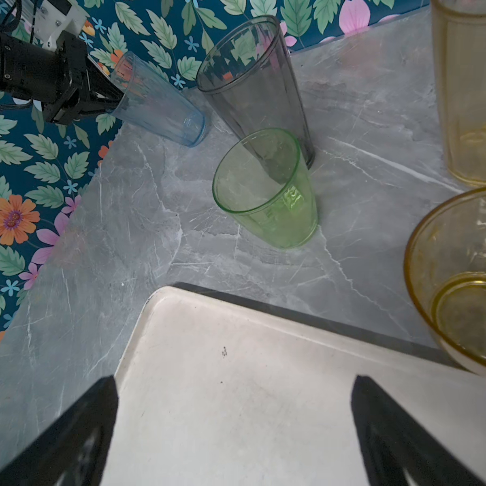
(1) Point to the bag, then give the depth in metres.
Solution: No bag in view, so I can't say.
(2) Is the tray located at 246,357 within a radius of 0.24 m around the gripper fingertips? (yes/no)
Solution: Yes.
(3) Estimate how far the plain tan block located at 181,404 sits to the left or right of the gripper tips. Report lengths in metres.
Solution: I can't spot any plain tan block.
